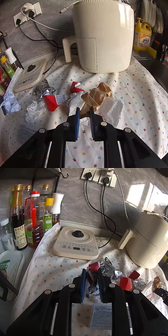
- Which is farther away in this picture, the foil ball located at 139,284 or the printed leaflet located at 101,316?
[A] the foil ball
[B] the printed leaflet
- [A] the foil ball
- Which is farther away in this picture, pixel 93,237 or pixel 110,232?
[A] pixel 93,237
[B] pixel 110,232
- [B] pixel 110,232
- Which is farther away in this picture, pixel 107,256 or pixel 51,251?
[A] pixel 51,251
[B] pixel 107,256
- [B] pixel 107,256
